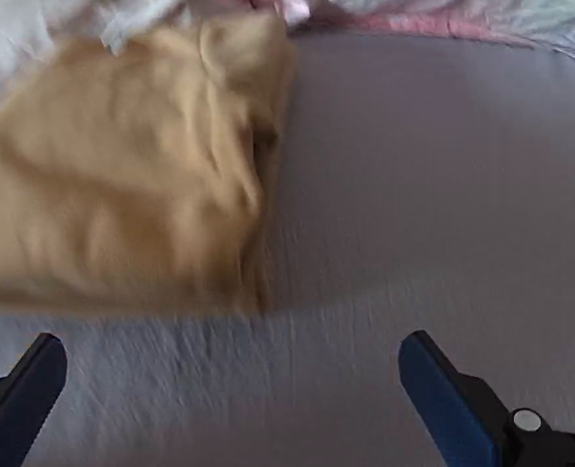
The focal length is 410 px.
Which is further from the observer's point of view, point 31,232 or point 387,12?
point 387,12

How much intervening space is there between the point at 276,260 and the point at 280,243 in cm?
1.0

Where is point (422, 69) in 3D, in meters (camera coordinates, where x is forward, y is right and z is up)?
(0.305, 0.115, 0.133)

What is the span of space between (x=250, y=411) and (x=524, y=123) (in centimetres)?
26.2

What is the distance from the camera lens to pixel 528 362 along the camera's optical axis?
143mm

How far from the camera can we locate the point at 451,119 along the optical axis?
256 mm

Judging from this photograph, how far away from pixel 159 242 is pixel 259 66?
11.6 centimetres

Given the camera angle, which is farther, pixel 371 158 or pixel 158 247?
pixel 371 158

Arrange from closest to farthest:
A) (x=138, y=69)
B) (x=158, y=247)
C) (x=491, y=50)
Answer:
(x=158, y=247) < (x=138, y=69) < (x=491, y=50)

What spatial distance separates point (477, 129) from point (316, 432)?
0.22 m

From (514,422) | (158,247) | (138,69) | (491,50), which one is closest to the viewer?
(514,422)

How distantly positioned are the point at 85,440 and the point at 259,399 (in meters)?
0.07

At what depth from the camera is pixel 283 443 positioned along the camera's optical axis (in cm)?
13.0

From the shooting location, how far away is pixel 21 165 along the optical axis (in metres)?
0.18

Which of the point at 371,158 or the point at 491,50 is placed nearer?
the point at 371,158

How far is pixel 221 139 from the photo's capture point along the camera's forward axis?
0.17 m

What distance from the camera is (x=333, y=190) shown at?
215mm

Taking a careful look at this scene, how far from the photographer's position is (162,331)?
162mm

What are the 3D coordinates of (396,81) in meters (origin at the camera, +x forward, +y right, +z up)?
(0.293, 0.087, 0.117)

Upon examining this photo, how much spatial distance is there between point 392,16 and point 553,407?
0.35m

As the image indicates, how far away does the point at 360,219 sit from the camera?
0.20 m

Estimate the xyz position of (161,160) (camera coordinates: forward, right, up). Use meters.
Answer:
(0.174, -0.056, 0.033)

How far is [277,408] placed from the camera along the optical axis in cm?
13.9
